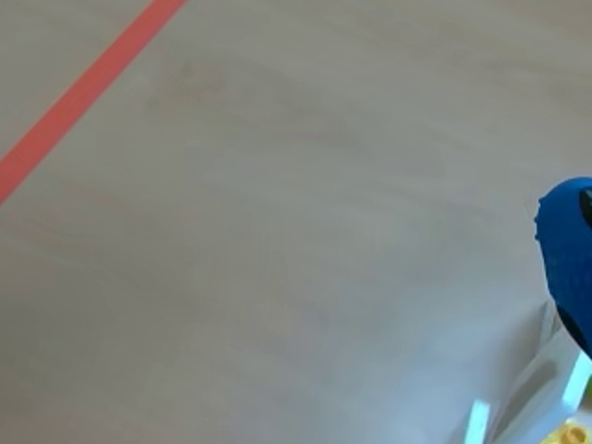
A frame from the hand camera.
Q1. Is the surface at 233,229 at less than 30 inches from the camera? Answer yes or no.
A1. yes

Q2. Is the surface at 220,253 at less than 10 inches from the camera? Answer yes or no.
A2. no

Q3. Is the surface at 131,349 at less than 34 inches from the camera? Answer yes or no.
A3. yes

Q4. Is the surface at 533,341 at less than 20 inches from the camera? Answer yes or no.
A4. yes

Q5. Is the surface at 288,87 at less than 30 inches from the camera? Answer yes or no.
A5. yes

